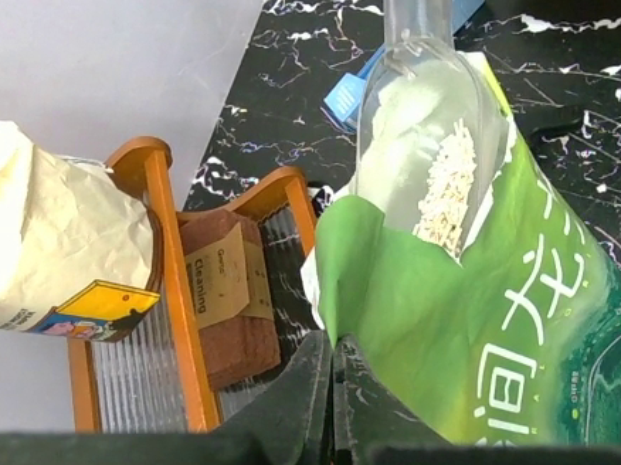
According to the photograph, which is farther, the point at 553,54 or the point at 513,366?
the point at 553,54

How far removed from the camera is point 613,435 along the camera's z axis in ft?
0.872

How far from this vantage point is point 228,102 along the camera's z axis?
67.4 cm

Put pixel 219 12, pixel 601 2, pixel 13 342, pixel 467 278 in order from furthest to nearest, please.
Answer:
pixel 219 12
pixel 13 342
pixel 601 2
pixel 467 278

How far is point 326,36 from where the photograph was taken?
600 millimetres

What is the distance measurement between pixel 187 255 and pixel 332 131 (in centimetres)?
18.8

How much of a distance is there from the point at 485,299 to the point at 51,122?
1.589 feet

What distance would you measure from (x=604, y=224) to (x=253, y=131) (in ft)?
1.272

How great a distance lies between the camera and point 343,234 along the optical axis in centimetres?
14.9

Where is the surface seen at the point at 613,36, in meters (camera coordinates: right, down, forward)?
(0.227, -0.147, 0.411)

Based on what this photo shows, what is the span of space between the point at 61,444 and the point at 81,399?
0.451 metres

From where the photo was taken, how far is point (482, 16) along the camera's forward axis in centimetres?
48.7

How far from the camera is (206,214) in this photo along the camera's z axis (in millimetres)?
546

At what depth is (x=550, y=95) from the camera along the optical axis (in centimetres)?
42.9

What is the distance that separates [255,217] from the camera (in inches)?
22.72

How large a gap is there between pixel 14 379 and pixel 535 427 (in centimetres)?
52.2

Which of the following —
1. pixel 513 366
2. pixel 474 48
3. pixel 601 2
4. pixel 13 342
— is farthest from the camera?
pixel 13 342

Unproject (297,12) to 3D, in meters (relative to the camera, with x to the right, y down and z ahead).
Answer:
(-0.014, -0.247, 0.641)

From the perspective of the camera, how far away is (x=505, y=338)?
0.657ft

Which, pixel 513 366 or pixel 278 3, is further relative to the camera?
pixel 278 3

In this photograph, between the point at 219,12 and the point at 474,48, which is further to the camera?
the point at 219,12

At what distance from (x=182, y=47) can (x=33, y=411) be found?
1.380 ft

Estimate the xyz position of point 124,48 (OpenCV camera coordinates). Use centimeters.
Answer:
(-18.6, -18.3, 57.7)
